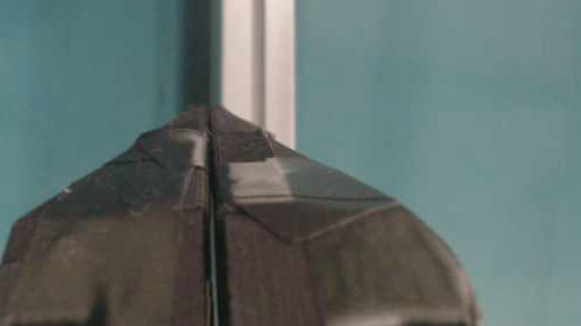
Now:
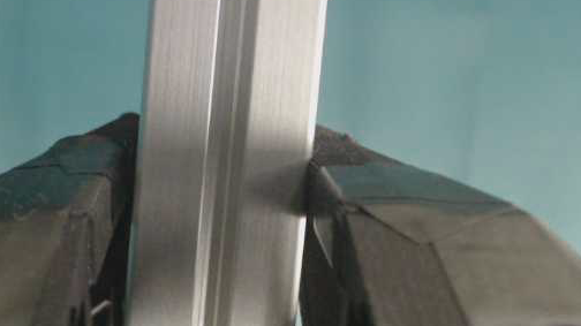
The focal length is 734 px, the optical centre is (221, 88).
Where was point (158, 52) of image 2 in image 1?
moved
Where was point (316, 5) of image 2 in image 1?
moved
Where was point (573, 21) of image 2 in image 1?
out of view
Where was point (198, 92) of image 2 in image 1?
moved
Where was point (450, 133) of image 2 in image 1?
[494, 228]
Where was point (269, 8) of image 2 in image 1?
moved
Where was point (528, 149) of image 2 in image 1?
out of view
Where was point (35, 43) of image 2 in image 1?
out of view
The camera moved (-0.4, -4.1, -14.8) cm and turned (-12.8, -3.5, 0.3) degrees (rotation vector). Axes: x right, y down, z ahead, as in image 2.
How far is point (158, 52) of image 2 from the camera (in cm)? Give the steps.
In image 1: it moved, so can't triangulate
Estimated depth ≈ 11.8 cm
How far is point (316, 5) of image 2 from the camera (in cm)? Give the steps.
In image 1: it moved, so can't triangulate
Estimated depth ≈ 11.9 cm
